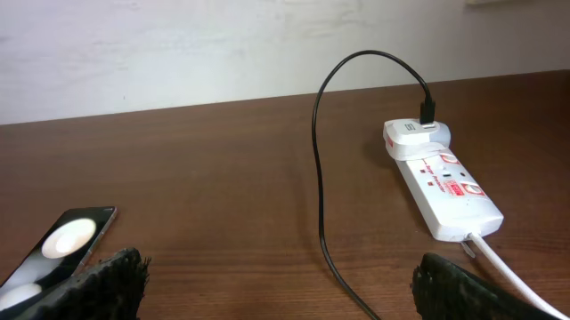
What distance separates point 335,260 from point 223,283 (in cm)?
10.8

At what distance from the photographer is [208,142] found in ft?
1.593

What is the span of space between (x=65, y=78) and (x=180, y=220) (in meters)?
0.473

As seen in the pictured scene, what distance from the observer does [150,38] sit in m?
0.547

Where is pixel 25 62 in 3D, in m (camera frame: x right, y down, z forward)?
(-0.511, -0.192, 0.569)

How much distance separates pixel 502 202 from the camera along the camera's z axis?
1.024 feet

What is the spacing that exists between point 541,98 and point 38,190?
32.46 inches

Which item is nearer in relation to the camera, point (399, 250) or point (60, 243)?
point (399, 250)

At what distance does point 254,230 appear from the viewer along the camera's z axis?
318 millimetres

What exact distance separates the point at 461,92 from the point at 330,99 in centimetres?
24.4

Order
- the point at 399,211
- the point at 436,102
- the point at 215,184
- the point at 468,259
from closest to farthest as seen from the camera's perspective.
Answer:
1. the point at 468,259
2. the point at 399,211
3. the point at 215,184
4. the point at 436,102

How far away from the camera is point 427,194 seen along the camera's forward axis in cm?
29.9

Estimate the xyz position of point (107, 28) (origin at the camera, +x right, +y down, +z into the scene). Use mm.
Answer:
(-327, -245, 534)

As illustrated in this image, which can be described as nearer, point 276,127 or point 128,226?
point 128,226

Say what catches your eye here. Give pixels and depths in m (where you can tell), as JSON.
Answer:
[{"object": "strip", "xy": [445, 181], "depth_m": 0.310}, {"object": "cable", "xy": [318, 178]}]

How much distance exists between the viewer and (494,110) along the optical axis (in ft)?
1.555

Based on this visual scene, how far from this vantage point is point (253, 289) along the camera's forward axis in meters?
0.262

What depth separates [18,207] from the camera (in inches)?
15.62
